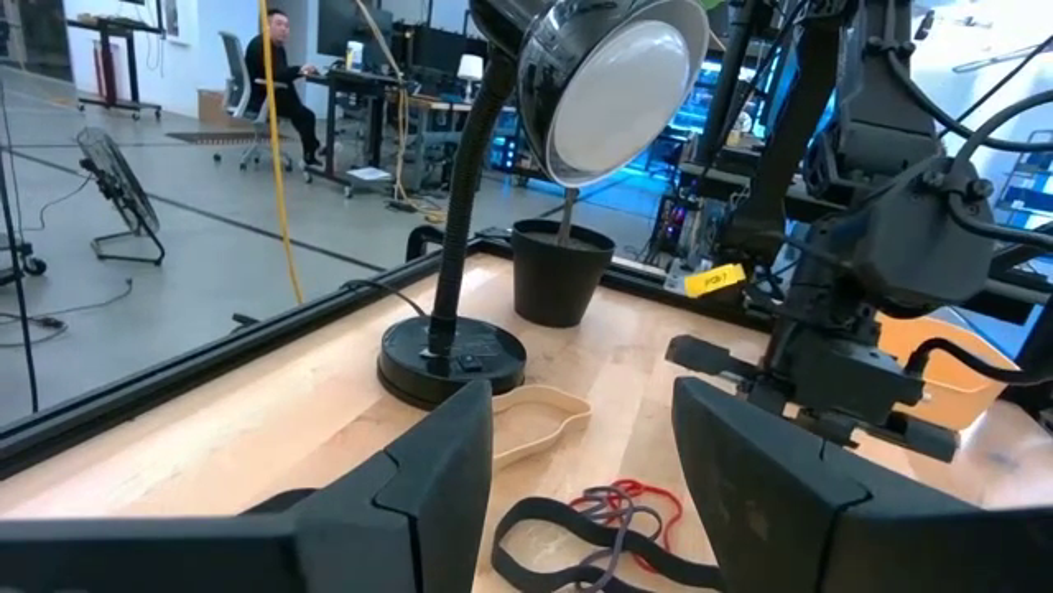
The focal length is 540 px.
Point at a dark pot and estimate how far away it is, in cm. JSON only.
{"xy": [556, 270], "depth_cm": 56.5}
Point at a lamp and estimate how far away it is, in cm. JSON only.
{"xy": [601, 56], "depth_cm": 28.2}
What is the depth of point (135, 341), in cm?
191.6
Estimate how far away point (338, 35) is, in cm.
417.7
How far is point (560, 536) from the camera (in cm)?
31.4
